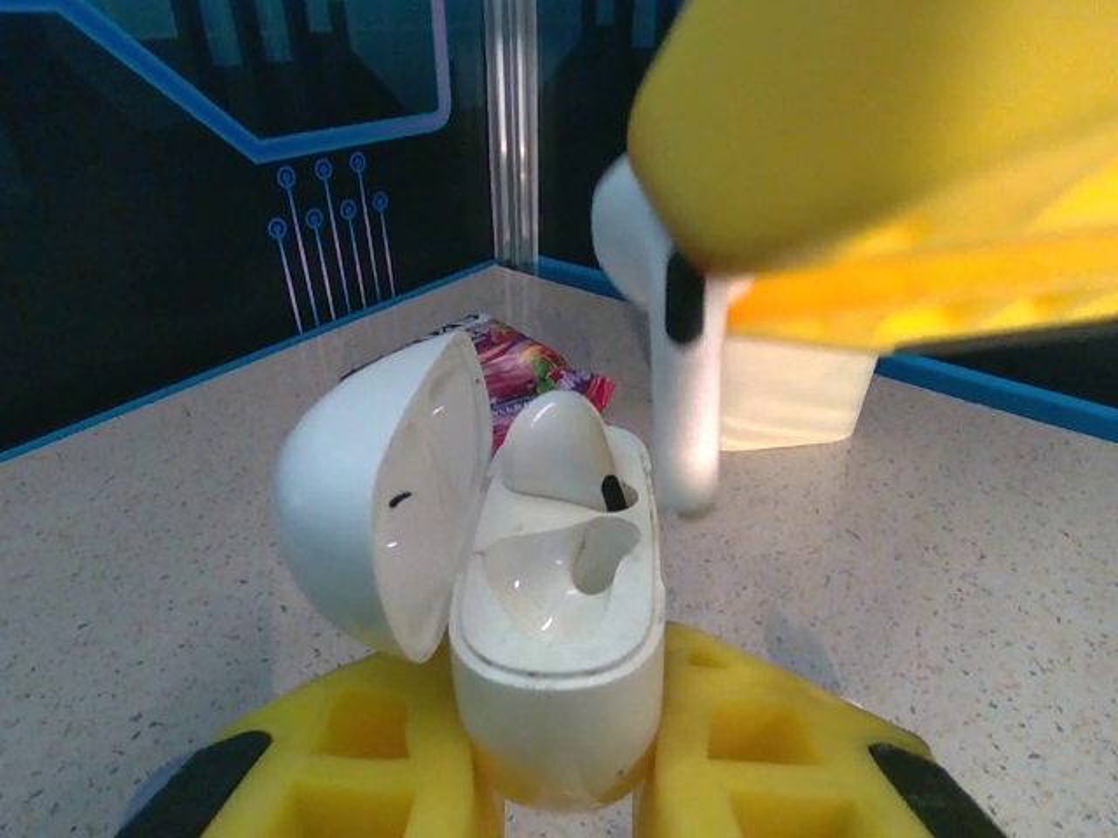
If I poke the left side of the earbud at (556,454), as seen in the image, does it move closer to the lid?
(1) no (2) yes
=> (1) no
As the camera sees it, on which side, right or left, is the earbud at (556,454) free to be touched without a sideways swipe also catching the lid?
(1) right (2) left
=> (1) right
